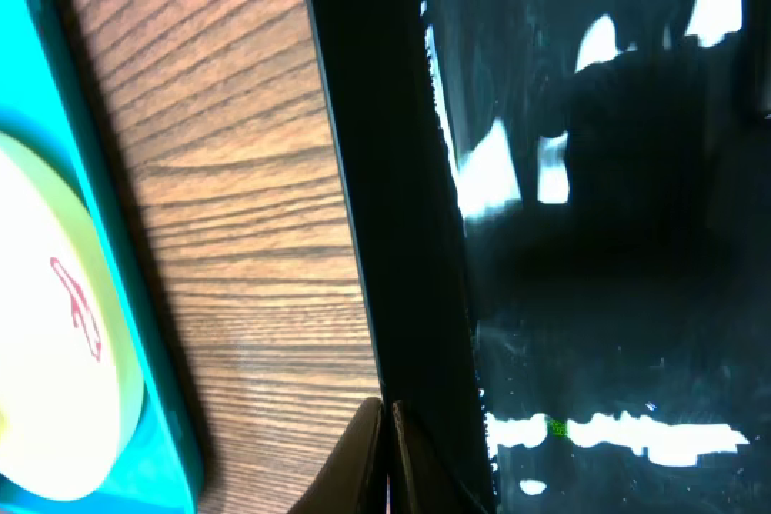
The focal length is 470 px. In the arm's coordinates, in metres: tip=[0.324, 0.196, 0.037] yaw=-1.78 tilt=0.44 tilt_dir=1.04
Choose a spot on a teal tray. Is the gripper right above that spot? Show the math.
Teal tray: at (4, 70)
Going straight down, the gripper lands at: (441, 345)
Error right in the picture ~ -0.195 m
Error up in the picture ~ 0.078 m
Picture right, in the arm's axes = (cos(yaw), sin(yaw)) = (cos(-1.78), sin(-1.78)) = (-0.208, -0.978)
Picture up, in the arm's axes = (-sin(yaw), cos(yaw)) = (0.978, -0.208)
Move = error right * picture right + error up * picture up = -0.195 * (-0.208, -0.978) + 0.078 * (0.978, -0.208) = (0.117, 0.174) m
Goal = tip + move = (0.324, 0.196) + (0.117, 0.174) = (0.441, 0.370) m
Length of the move = sqrt(0.117**2 + 0.174**2) = 0.210 m
Lined up (within 0.02 m)? 0.210 >= 0.02, so no
